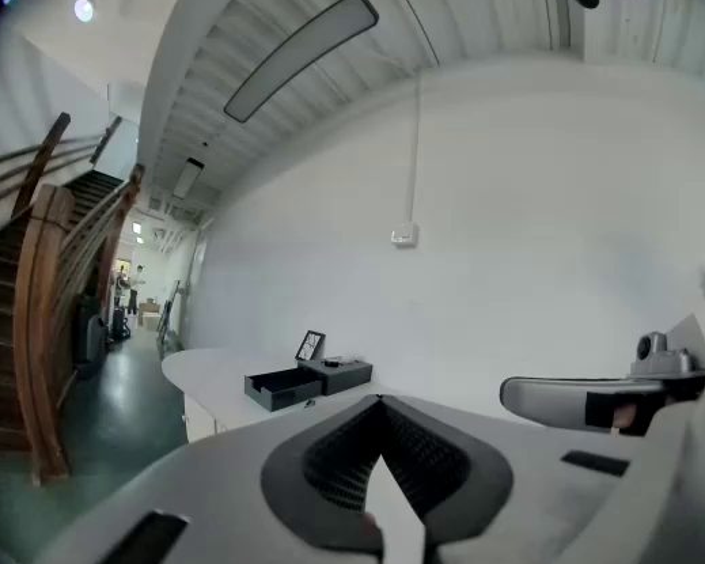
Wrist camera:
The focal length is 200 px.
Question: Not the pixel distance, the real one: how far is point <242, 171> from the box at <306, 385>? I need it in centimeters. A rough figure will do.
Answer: 278

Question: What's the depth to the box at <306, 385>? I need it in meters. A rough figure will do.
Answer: 0.52

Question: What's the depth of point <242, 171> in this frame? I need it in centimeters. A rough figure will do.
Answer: 234

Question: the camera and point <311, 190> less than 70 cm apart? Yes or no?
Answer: no

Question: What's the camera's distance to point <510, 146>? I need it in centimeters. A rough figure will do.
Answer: 59

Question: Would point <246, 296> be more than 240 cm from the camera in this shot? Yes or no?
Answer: no

